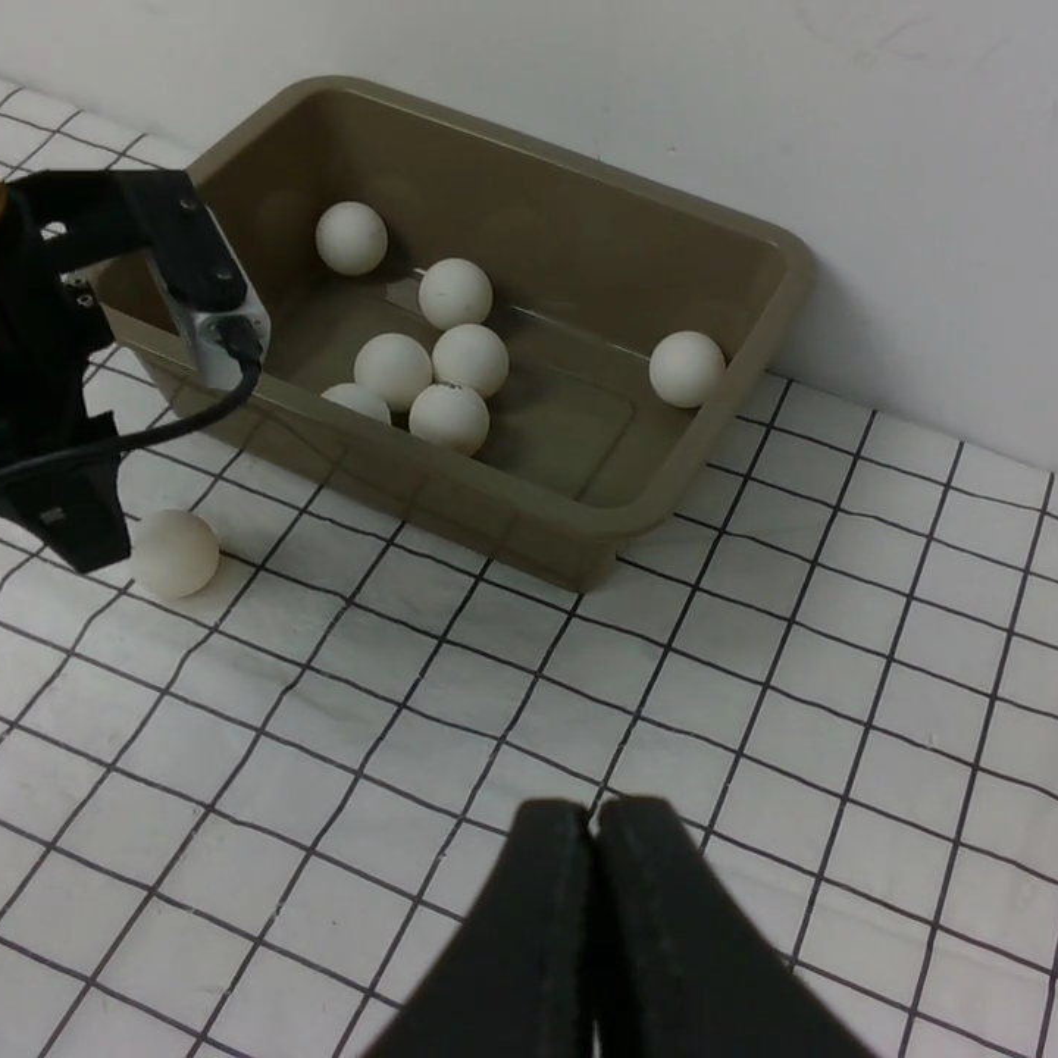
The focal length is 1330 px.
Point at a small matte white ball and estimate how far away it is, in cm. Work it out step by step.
Position in the image: (688, 357)
Edges: (659, 396), (714, 340)
Size in the image = √((714 − 659)² + (396 − 340)²) = 78 px
Real size ≈ 4.0 cm
Distance = focal length × real size / size in the image = 1330 × 4.0 / 78 = 68.2 cm
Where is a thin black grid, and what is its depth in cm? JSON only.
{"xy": [544, 597], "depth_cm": 62.7}
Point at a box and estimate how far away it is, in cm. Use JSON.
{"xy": [622, 262], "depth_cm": 70.4}
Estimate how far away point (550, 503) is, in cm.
55.8
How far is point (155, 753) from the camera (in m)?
0.56
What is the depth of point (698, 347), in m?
0.69
